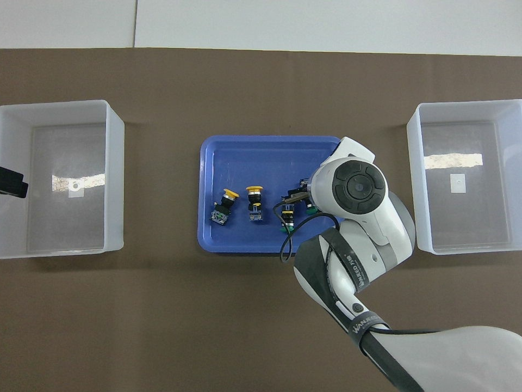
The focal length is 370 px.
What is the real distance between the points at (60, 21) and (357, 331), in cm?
101.9
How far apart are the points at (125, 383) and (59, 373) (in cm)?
14.6
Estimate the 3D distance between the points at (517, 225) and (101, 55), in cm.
108.4
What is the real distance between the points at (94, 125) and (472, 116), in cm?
90.8
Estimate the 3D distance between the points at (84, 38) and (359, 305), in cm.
92.7
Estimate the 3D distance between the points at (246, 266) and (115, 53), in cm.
61.8
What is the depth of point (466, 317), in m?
0.849
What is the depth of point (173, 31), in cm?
93.5
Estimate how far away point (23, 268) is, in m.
0.849
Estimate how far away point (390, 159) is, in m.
0.894
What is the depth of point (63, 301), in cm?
83.3
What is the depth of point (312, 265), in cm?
51.2
